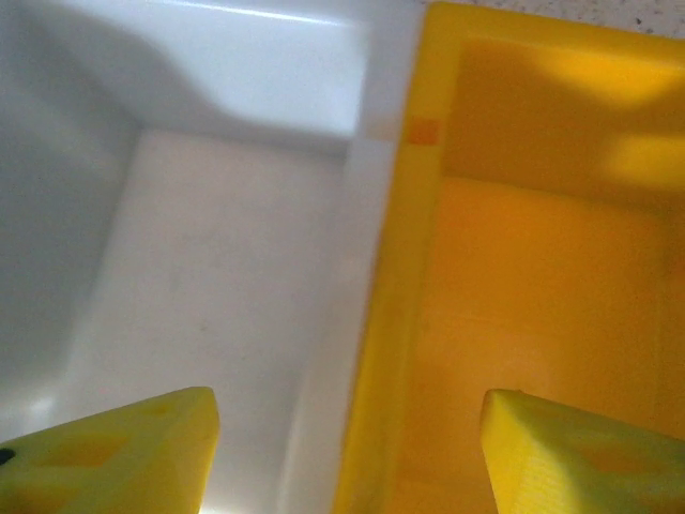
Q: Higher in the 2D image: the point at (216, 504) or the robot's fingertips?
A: The robot's fingertips.
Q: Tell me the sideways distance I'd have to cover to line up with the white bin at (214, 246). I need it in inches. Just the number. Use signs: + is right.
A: -2.2
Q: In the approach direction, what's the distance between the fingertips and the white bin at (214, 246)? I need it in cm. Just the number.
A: 8.6
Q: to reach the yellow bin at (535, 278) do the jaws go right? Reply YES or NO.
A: YES.
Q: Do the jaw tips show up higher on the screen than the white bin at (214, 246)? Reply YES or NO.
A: NO.
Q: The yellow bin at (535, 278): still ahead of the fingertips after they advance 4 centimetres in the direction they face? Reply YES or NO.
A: YES.
